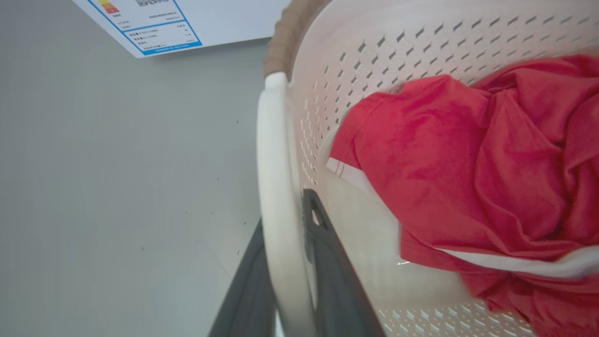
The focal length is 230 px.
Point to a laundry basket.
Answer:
(374, 56)

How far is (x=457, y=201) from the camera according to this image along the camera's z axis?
0.589ft

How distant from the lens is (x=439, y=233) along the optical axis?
180 mm

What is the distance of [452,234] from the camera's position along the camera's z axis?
180 mm
